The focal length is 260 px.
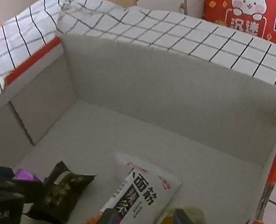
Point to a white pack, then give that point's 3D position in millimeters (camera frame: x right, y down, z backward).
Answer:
(143,192), at (5, 72, -223)

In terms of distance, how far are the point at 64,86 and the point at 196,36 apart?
10.86 inches

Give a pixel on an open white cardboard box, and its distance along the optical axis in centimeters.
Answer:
(168, 91), 27.8 centimeters

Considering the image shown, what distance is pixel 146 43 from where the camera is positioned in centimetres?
47.5

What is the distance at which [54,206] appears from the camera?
228mm

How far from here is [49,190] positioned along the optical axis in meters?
0.241

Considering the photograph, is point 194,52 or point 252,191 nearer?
point 252,191

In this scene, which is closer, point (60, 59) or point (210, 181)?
point (210, 181)

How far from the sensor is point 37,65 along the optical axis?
11.32 inches

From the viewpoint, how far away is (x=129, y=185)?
0.215 metres

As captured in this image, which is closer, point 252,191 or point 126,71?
point 252,191

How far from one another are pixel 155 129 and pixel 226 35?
0.279 m

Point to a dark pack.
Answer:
(63, 192)

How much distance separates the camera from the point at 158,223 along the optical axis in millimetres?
226

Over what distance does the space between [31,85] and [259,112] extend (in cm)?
24.8

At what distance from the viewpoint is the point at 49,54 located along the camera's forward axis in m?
0.300

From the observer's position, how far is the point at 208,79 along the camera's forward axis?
239mm

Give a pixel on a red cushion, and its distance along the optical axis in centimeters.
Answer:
(248, 1), 82.2 centimeters

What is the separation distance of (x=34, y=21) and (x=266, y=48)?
484 millimetres

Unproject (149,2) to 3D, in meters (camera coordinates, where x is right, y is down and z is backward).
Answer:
(0.028, -0.293, -0.649)

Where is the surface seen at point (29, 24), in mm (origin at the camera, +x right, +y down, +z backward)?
(-244, -207, -536)
